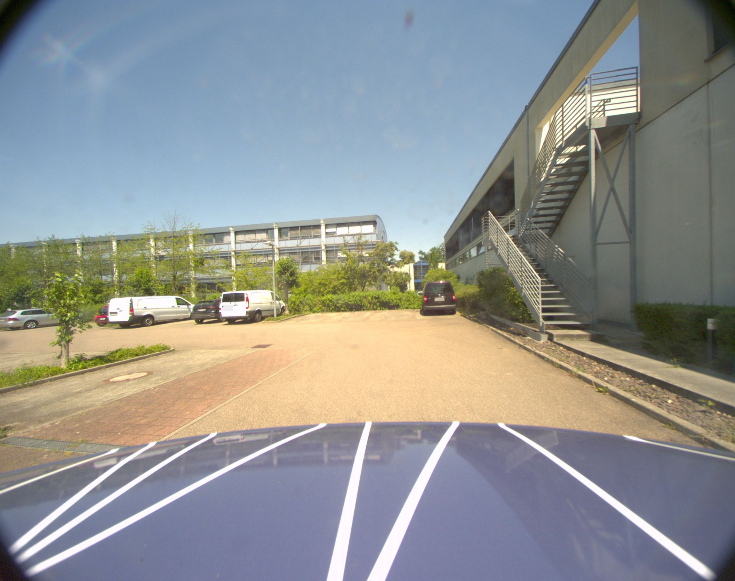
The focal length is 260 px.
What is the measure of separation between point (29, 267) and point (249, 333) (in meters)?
31.1

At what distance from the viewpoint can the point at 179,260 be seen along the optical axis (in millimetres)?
29425

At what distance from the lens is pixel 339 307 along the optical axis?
18912mm

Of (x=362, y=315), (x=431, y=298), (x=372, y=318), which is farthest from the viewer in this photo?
(x=362, y=315)

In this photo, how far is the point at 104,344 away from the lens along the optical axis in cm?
1107

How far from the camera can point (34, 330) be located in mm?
18710

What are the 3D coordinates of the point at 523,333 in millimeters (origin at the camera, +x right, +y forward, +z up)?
(4471, 7473, -1147)

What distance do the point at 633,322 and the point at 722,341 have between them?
1334mm

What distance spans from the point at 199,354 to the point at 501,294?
10.1m

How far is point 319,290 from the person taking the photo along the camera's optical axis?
66.6ft

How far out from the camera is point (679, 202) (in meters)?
5.19

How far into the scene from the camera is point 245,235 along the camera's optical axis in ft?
107

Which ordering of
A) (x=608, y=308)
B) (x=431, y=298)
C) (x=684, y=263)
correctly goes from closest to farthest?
(x=684, y=263)
(x=608, y=308)
(x=431, y=298)

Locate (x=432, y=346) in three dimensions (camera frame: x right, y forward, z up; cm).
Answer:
(187, 766, -157)

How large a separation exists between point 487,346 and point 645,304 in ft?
11.7

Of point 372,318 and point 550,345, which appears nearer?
point 550,345

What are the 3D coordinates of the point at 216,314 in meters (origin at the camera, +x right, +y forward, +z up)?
(-9.35, 15.84, -1.28)

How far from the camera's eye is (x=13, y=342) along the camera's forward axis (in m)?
13.0

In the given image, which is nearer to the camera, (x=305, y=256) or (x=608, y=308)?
(x=608, y=308)

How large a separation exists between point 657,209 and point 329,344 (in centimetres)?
897

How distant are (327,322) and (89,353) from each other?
9159mm

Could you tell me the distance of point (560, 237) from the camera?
931cm

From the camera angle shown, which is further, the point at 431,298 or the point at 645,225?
the point at 431,298
